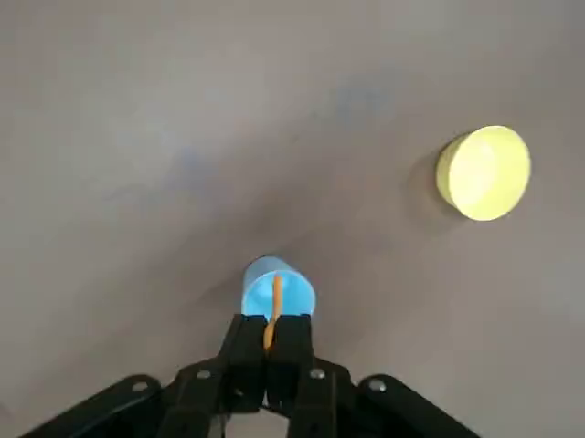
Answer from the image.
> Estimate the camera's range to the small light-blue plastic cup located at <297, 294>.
Maybe 40.1 centimeters.
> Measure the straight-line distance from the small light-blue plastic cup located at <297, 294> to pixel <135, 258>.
Best guess: 19.0 centimeters.
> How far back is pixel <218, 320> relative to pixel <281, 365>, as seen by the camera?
Approximately 33.1 centimeters.
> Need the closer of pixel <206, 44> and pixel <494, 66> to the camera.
That would be pixel <206, 44>.
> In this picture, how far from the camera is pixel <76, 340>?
Approximately 40.7 centimeters.
